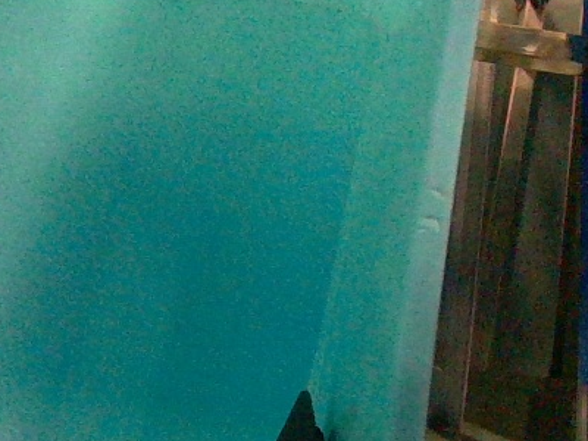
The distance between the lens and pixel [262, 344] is 16.2 cm.
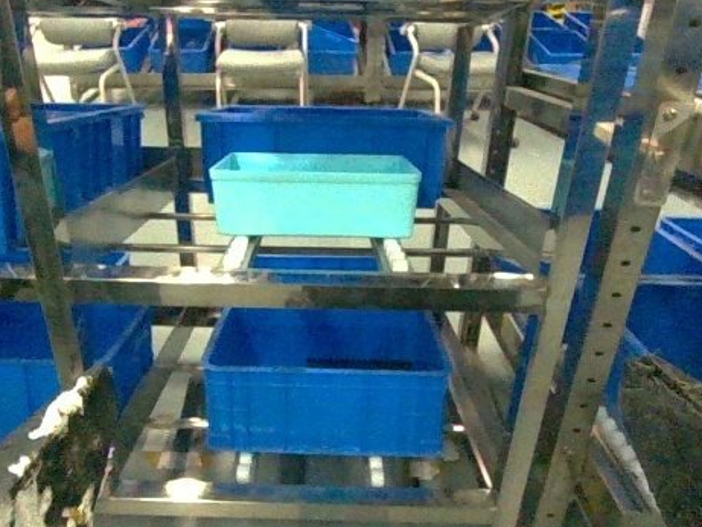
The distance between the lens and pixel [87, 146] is 110.8 cm.
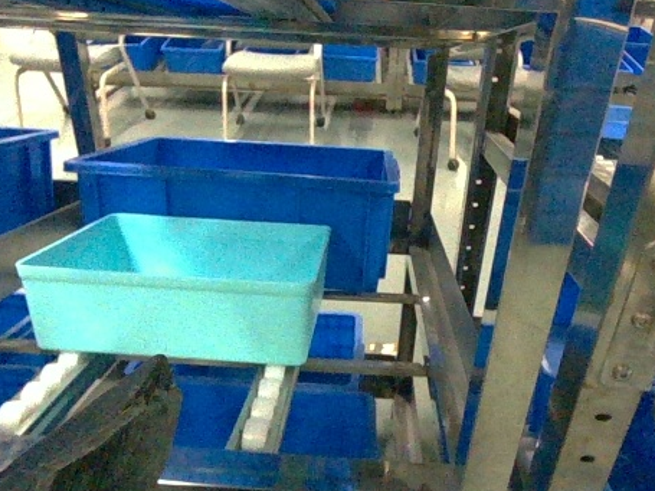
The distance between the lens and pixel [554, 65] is 29.6 cm.
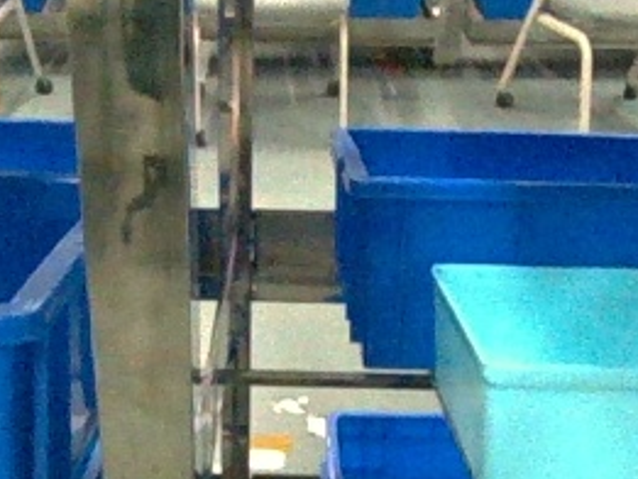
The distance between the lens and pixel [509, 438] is 62.9 cm.
